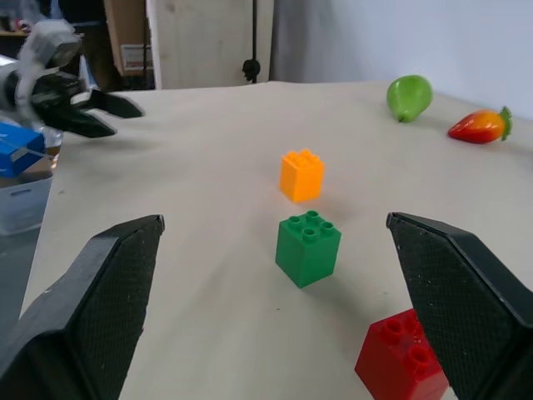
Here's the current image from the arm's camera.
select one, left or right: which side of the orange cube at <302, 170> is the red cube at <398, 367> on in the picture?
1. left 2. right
2.
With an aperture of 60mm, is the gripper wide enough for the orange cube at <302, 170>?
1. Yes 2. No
1.
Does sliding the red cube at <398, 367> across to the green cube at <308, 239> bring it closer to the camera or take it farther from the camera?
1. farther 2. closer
1.
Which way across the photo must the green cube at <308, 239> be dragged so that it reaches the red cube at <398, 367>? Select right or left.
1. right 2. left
1.
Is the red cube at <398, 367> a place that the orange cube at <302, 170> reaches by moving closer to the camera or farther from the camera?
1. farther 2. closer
2.
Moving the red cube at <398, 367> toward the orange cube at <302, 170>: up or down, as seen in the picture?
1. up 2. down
1.
